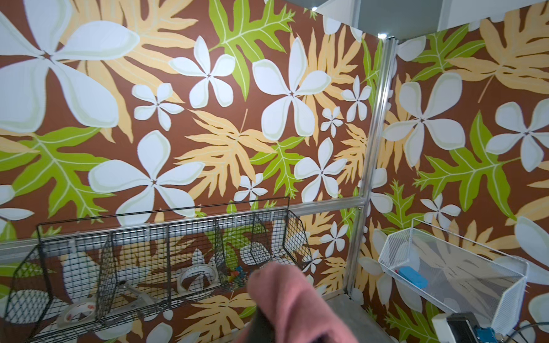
Please verify whether the lens is less than 4 centimeters from the point at (284, 330). Answer yes or no. -> no
Depth reading at the point at (84, 229)? Reply in plain English. -> The point at (84, 229) sits about 47.0 centimeters away.
Depth of the point at (93, 282) minus depth of the point at (85, 113)? Reply in plain English. -> It's 8.8 centimeters deeper.
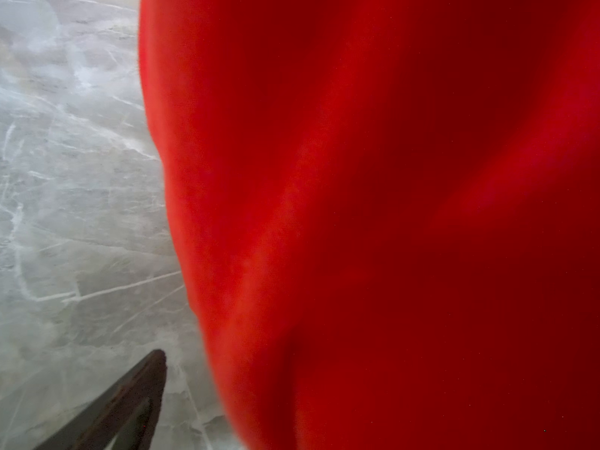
Please verify whether the lens is less than 20 centimeters from the point at (56, 404). Answer yes or no. -> yes
Depth reading at the point at (57, 165)? Reply in plain English. -> The point at (57, 165) sits about 16.1 centimeters away.
Depth of the point at (116, 42) minus depth of the point at (98, 186)? Reply in plain English. -> It's 4.1 centimeters deeper.
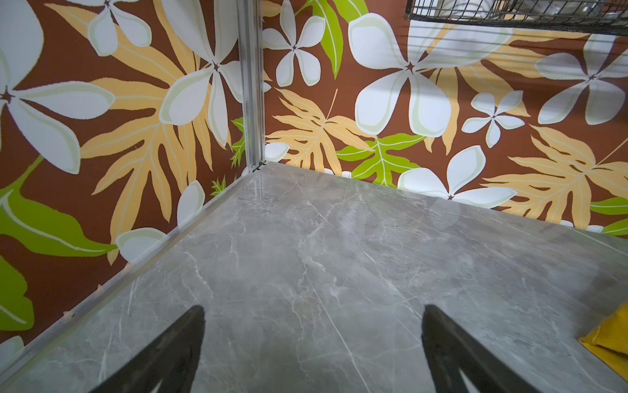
Please verify whether the lens is less than 77 centimeters from the point at (287, 218). Answer yes or no. -> yes
Depth reading at the point at (74, 133)? Reply in plain English. -> The point at (74, 133) sits about 22.6 centimeters away.
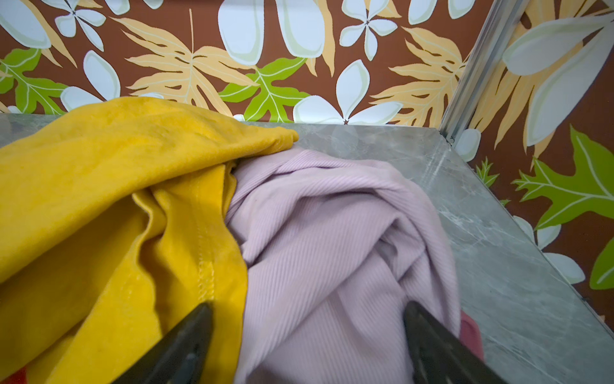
Please verify whether the lens is less than 25 centimeters from the point at (258, 171). Answer yes or no. -> yes
Depth reading at the point at (88, 125)? Reply in plain English. -> The point at (88, 125) sits about 15.1 centimeters away.
